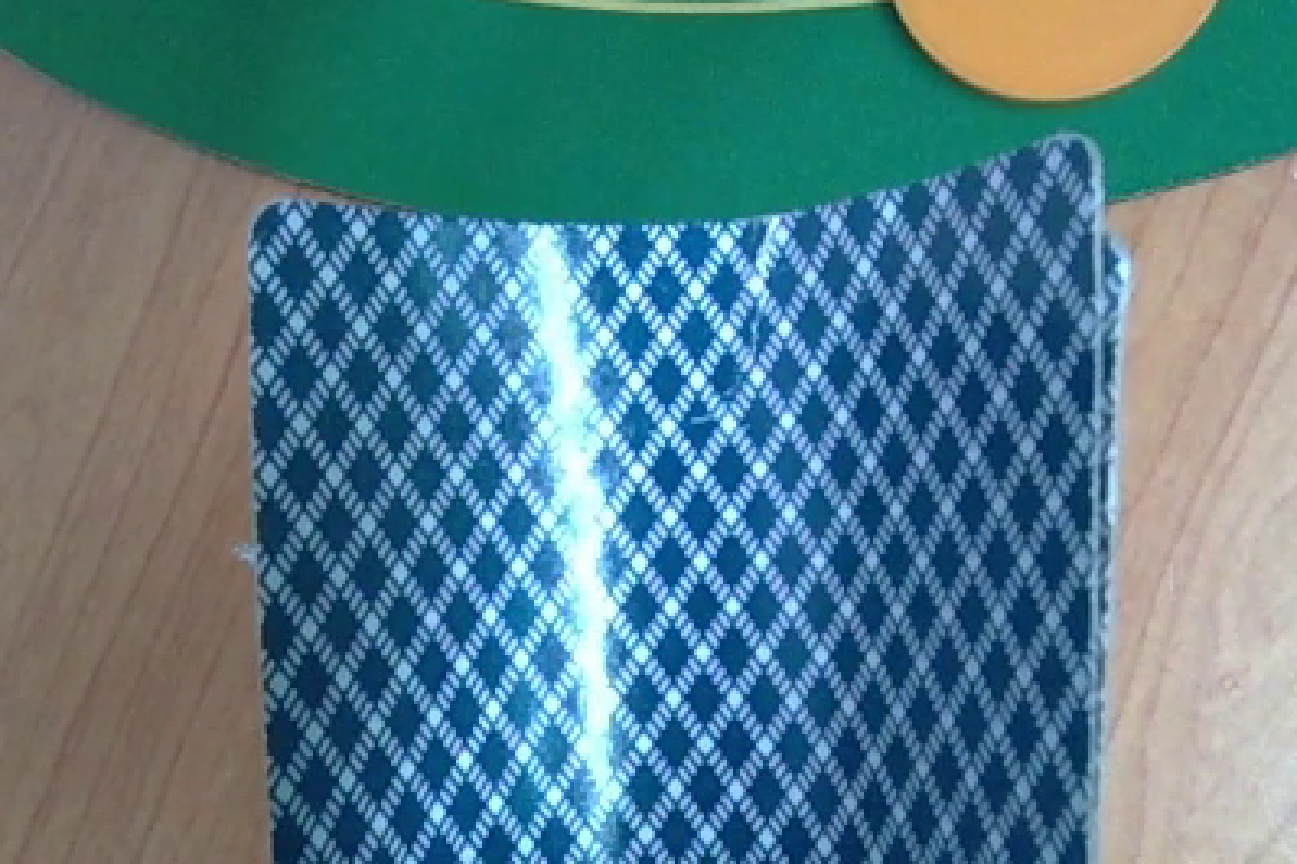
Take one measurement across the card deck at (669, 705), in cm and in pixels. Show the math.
Real size ~ 4.8 cm
Opposite edges: (265, 705), (1103, 705)
Size in pixels = 1103 - 265 = 838 px
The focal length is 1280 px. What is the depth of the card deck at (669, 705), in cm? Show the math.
Depth = focal length * real size / size in pixels = 1280 * 4.8 / 838 = 7.3 cm
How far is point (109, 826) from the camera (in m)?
0.212
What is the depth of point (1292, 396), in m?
0.181
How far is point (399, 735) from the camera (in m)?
0.077
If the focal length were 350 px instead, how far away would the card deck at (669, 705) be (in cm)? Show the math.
Depth = focal length * real size / size in pixels = 350 * 4.8 / 838 = 2.0 cm
